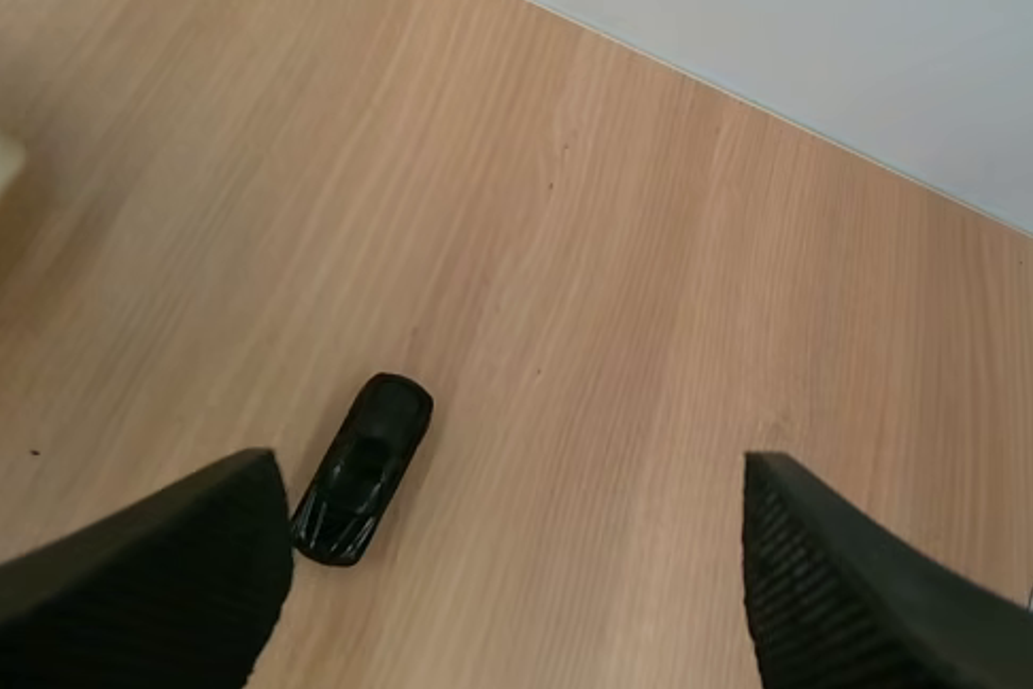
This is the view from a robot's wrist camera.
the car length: 2.7 inches.
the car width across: 1.0 inches.
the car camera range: 11.2 inches.
